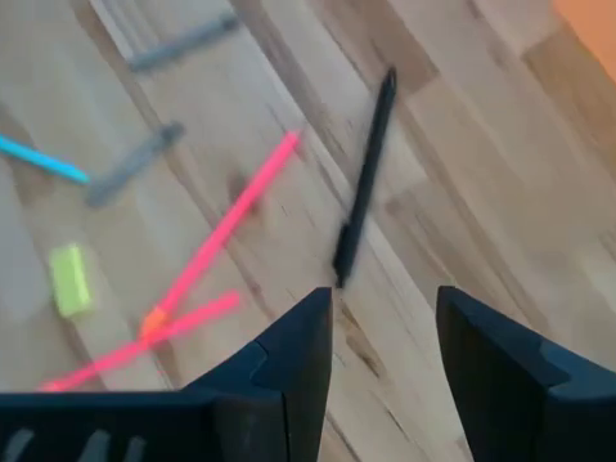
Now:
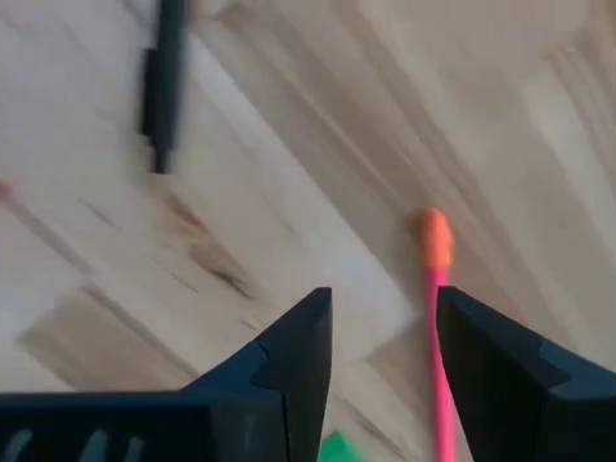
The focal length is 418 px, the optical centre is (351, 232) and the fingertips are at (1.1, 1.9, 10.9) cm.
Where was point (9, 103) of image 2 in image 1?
[273, 246]
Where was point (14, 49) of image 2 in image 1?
[282, 220]
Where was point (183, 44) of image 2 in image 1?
[363, 219]
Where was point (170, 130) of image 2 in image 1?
[349, 266]
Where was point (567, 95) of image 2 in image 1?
out of view
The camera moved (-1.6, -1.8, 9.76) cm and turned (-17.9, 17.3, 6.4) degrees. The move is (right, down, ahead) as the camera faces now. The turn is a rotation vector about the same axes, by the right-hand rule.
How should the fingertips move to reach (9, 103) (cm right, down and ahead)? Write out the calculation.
Match in image 1: (273, 246)
Lens distortion: small
With the camera's turn undone = (273, 246) rotated by (17.9, -17.3, -6.4) degrees = (117, 123)
Disparity in x = 117 - 9 = 108 px
Pixels from centre = 117 - 351 = -234 px
Depth = (focal length × move right - pixels from centre × move ahead) / disparity = (418 × (-1.6) - (-234) × 9.76) / 108 = (-668.8 - (-2283.84)) / 108 = 1615.04 / 108 = 15.0 cm
Right of the camera ≈ -12.5 cm
Down from the camera ≈ -4.7 cm
Offset = (right, down, depth) - fingertips = (-12.5, -4.7, 15.0) - (1.1, 1.9, 10.9) = (-13.6, -6.6, 4.1) cm
Would the fingertips close on that exact spot? no
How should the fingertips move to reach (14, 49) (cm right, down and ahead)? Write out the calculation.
Match in image 1: (282, 220)
Lens distortion: small
With the camera's turn undone = (282, 220) rotated by (17.9, -17.3, -6.4) degrees = (122, 91)
Disparity in x = 122 - 14 = 108 px
Pixels from centre = 122 - 351 = -229 px
Depth = (focal length × move right - pixels from centre × move ahead) / disparity = (418 × (-1.6) - (-229) × 9.76) / 108 = (-668.8 - (-2235.04)) / 108 = 1566.24 / 108 = 14.5 cm
Right of the camera = (x - centre x) × depth / focal length = (14 - 351) × 14.5 / 418 = -11.7 cm
Down from the camera = (y - centre y) × depth / focal length = (49 - 232) × 14.5 / 418 = -6.3 cm
Offset = (right, down, depth) - fingertips = (-11.7, -6.3, 14.5) - (1.1, 1.9, 10.9) = (-12.8, -8.2, 3.6) cm
Would the fingertips close on that exact spot? no
